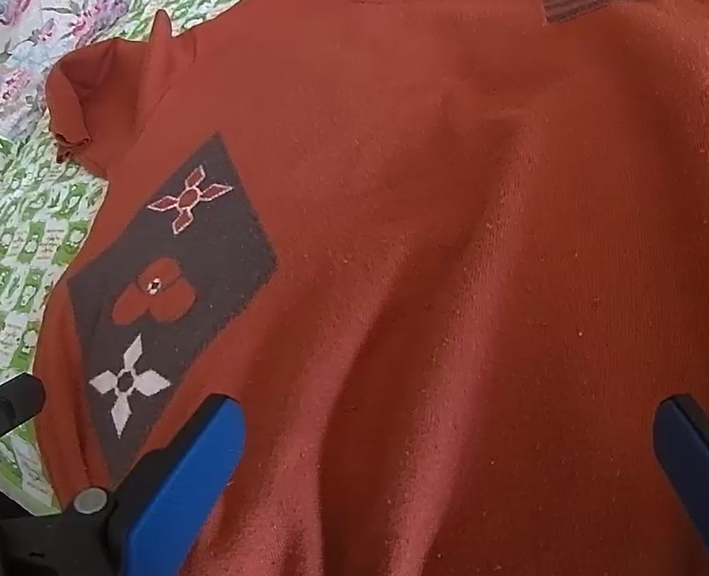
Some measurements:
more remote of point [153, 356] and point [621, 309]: point [153, 356]
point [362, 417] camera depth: 18.9 centimeters
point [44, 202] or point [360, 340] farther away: point [44, 202]
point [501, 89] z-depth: 26.0 centimeters
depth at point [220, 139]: 34.2 centimeters
